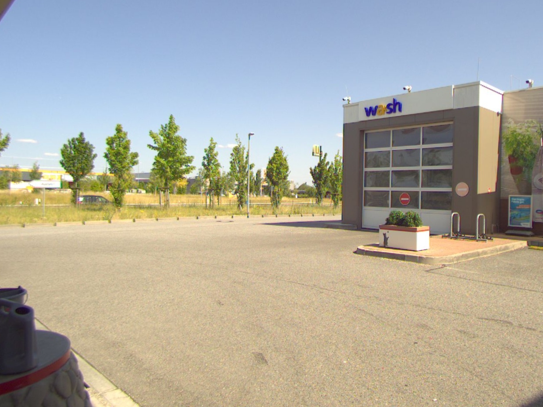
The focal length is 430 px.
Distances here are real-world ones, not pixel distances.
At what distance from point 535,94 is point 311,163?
111ft

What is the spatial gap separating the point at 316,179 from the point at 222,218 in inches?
1060

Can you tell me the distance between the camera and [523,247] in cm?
1027

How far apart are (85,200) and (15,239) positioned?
68.1 ft

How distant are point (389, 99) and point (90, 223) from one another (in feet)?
40.0

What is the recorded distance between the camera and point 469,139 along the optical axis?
12.5 m

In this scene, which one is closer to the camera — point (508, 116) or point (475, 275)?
point (475, 275)

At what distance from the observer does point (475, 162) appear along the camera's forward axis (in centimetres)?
1236

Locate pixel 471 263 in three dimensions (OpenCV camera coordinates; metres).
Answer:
(3.82, 1.11, 8.09)

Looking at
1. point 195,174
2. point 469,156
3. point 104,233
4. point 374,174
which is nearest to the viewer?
point 469,156

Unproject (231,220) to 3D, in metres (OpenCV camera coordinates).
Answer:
(-1.74, 0.71, 18.84)

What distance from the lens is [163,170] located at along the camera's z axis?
3067cm

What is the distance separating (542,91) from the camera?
12473 mm

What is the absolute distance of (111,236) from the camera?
12.8m

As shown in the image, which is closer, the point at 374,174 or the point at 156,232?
the point at 156,232

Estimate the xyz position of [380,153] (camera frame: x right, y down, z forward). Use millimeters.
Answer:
(4595, -2011, 17840)

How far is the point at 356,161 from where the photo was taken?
1572 cm

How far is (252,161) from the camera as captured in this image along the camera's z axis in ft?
105

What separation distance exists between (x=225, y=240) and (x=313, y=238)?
7.82 ft

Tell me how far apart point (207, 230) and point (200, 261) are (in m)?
5.69

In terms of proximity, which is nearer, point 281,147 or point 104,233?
point 104,233

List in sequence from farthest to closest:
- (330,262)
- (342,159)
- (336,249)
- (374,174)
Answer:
1. (374,174)
2. (342,159)
3. (336,249)
4. (330,262)

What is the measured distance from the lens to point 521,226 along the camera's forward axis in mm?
12896
